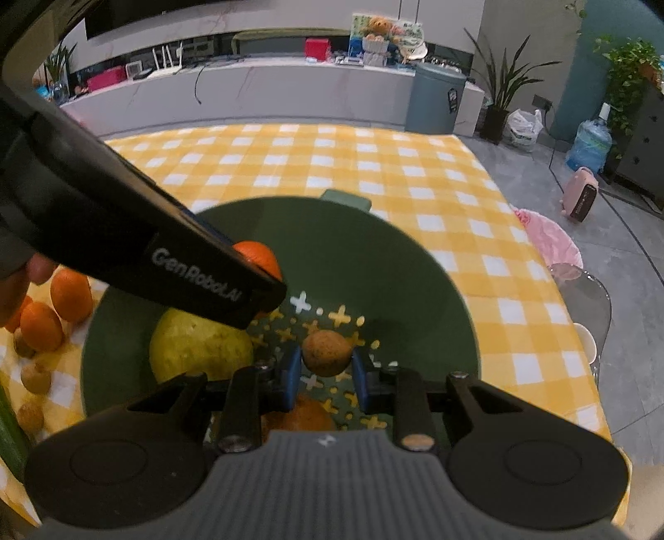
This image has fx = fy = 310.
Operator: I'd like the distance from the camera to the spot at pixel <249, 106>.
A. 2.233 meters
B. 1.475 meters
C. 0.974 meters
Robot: B. 1.475 meters
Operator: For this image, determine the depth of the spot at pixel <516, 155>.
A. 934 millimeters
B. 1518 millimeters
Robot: B. 1518 millimeters
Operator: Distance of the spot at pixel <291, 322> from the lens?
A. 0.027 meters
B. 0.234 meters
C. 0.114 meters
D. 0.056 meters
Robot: B. 0.234 meters
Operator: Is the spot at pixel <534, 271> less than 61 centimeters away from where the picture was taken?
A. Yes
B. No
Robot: A. Yes
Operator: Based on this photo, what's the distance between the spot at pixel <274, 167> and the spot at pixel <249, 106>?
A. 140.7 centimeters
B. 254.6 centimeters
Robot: A. 140.7 centimeters
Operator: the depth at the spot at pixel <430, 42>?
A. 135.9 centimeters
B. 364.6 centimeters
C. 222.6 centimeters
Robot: A. 135.9 centimeters
